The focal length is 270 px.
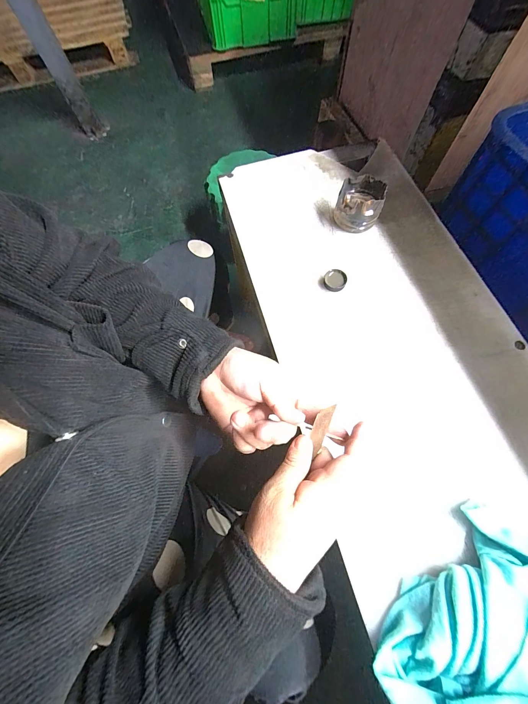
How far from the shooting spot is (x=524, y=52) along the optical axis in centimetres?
50.7

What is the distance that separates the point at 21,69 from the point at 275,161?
2.005m

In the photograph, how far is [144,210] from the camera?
121.5 centimetres

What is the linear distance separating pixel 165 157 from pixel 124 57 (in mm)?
815

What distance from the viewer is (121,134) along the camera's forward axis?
1387mm

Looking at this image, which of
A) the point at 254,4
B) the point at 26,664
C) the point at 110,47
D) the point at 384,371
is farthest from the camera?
the point at 110,47

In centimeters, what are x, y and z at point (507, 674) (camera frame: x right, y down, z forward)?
(17.5, 23.2, 19.4)

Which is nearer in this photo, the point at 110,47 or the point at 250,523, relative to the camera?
the point at 250,523

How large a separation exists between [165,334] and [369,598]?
320 millimetres

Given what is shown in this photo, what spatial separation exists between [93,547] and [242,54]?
2056mm

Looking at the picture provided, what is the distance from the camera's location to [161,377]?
0.272 metres

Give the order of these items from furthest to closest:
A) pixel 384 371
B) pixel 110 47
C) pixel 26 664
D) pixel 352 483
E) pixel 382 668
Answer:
pixel 110 47 > pixel 384 371 > pixel 352 483 > pixel 382 668 > pixel 26 664

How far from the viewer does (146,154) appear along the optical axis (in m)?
1.360

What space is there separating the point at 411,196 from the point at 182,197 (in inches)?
43.11

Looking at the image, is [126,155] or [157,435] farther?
[126,155]

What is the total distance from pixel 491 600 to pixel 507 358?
251mm

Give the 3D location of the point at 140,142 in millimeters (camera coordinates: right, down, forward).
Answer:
(-631, -1073, 1388)

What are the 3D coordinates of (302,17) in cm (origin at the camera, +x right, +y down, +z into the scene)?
(20.8, -180.9, 146.3)

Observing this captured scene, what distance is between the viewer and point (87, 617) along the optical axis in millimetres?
173

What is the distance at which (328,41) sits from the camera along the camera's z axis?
4.694ft

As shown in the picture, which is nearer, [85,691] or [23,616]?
[23,616]

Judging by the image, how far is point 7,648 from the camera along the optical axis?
137 millimetres

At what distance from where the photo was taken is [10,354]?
0.172m
